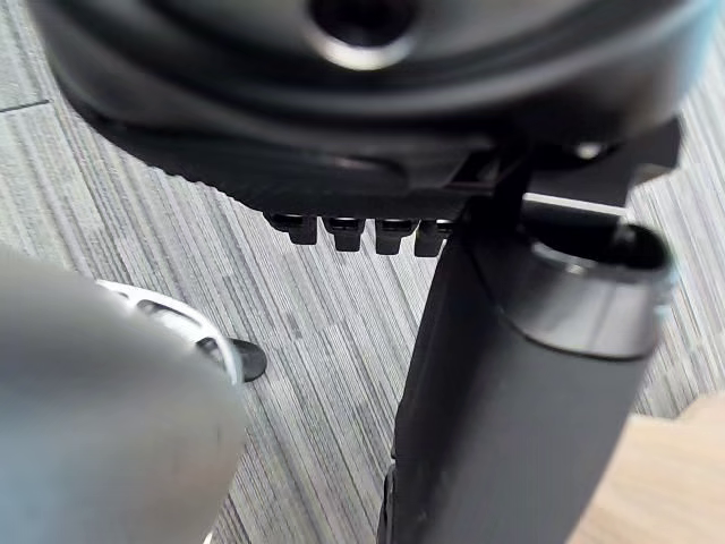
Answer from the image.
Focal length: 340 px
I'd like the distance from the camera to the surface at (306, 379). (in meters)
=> 0.577
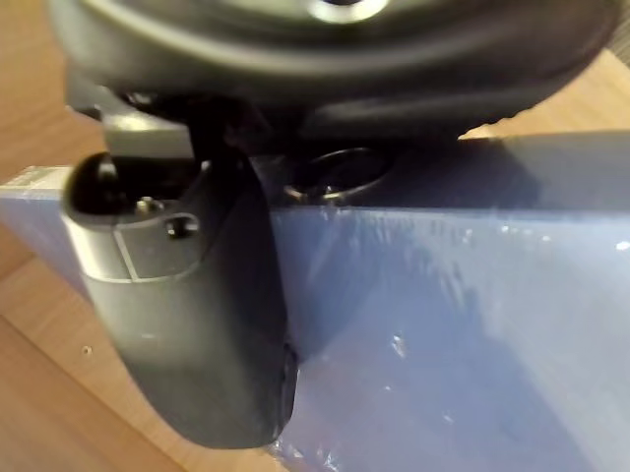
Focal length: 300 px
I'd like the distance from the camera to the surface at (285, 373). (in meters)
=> 0.083
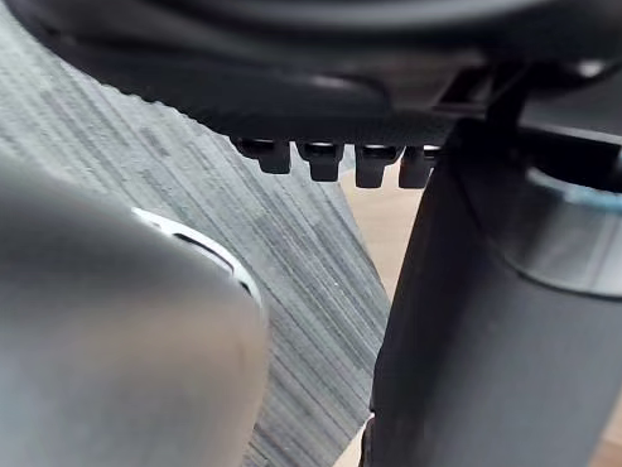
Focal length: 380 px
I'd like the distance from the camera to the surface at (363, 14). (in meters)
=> 0.041
